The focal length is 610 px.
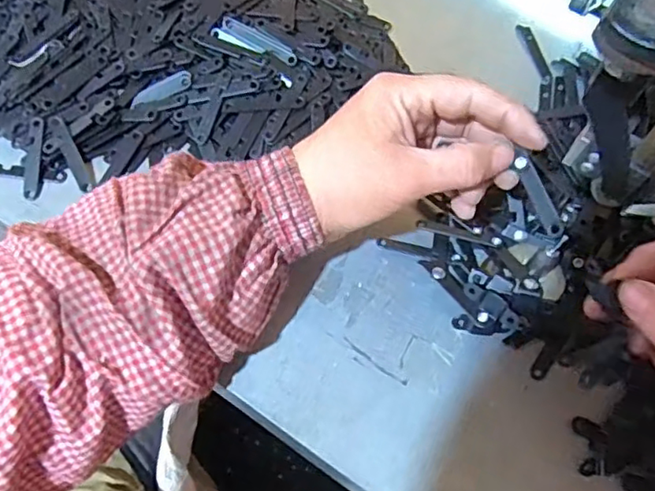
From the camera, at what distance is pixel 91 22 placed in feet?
1.362

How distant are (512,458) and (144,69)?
1.071ft

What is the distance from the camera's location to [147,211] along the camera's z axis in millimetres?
278

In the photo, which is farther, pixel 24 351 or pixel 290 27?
pixel 290 27

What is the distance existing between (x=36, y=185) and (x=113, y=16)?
133mm

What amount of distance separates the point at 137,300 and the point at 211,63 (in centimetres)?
19.7

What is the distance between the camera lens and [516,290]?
13.51 inches

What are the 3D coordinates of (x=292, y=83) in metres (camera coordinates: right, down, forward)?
(-0.023, -0.105, 0.396)

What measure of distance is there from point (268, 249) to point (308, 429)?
100mm

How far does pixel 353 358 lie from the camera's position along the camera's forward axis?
0.339m

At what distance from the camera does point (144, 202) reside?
0.915 ft

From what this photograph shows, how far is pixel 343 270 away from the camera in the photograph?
1.187ft

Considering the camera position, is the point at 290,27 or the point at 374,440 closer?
the point at 374,440

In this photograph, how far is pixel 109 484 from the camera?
52.4 cm

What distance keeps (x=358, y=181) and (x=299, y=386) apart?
11.8 cm

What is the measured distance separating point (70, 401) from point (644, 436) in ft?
0.963

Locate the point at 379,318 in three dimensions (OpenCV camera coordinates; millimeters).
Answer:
(30, 42, 351)

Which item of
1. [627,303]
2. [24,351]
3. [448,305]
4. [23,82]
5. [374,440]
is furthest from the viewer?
[23,82]

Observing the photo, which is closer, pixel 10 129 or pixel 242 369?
pixel 242 369

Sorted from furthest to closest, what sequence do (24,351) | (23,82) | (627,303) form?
(23,82) → (627,303) → (24,351)

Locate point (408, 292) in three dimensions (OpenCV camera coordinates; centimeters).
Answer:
(4.8, 2.8, 35.9)

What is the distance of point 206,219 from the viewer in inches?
10.84

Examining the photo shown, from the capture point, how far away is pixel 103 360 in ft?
0.892
